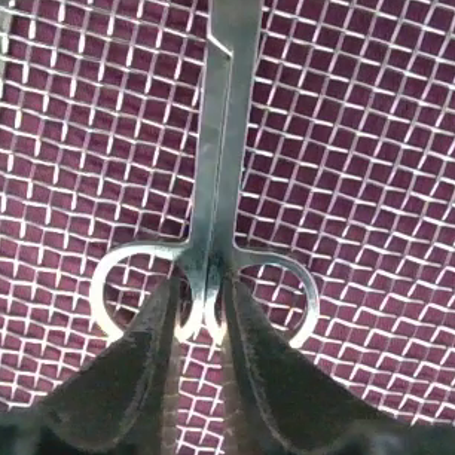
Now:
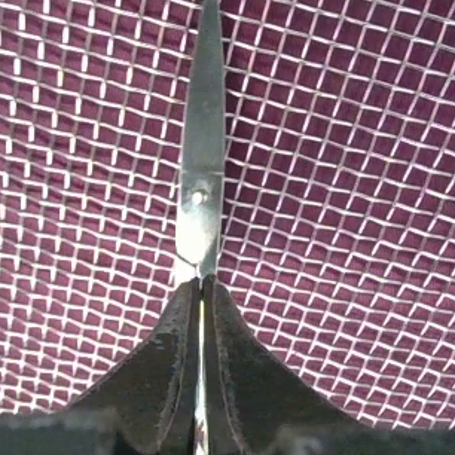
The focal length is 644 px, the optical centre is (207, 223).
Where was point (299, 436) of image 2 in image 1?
on the gripper
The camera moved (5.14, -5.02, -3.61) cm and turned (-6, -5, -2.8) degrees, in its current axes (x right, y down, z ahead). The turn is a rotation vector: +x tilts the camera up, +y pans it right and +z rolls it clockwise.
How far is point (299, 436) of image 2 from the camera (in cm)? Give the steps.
Same point in image 1: it moves with the camera, so can't triangulate
Depth ~ 3.3 cm
